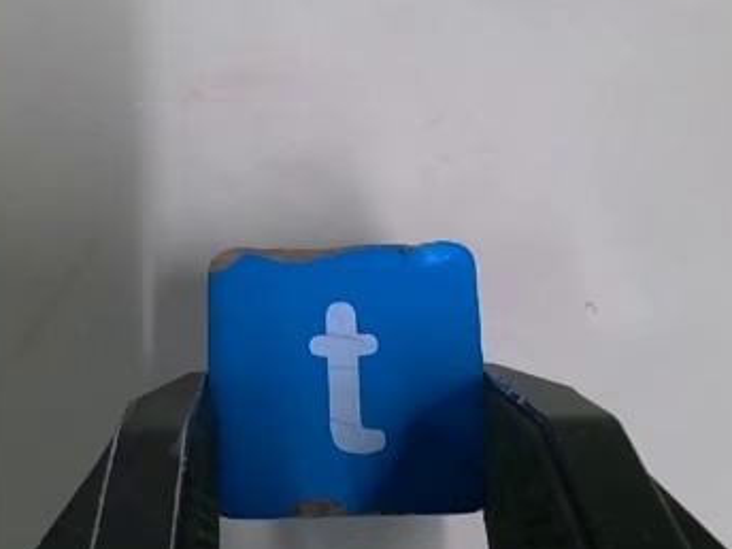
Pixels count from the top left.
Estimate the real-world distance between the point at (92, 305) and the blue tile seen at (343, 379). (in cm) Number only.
5
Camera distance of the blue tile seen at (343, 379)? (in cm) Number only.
10
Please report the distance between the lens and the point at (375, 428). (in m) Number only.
0.09
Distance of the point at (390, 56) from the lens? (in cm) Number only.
14
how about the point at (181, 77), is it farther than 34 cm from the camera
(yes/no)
No
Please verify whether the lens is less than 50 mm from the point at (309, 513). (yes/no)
No
